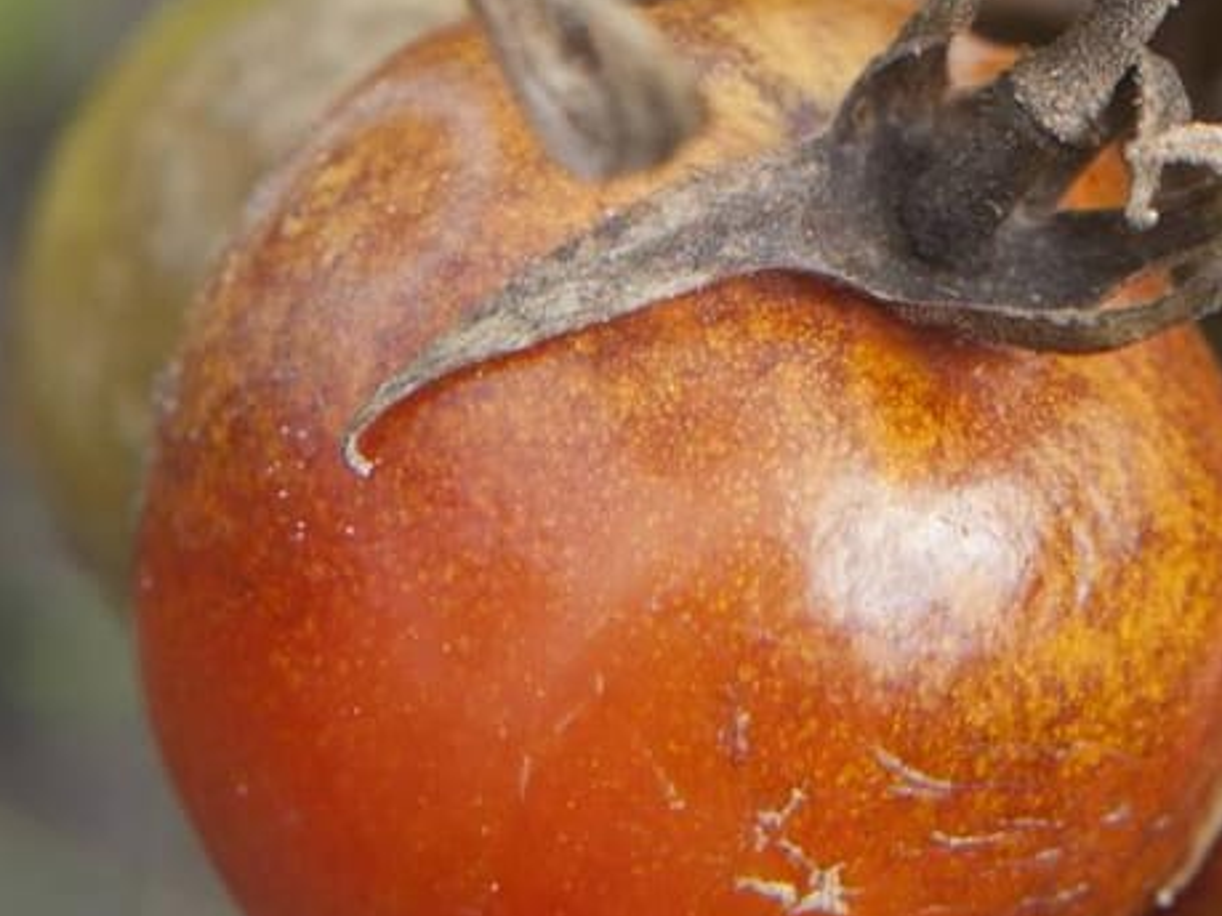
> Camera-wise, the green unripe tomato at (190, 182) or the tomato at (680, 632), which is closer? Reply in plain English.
For the green unripe tomato at (190, 182) versus the tomato at (680, 632), closer to the camera is the tomato.
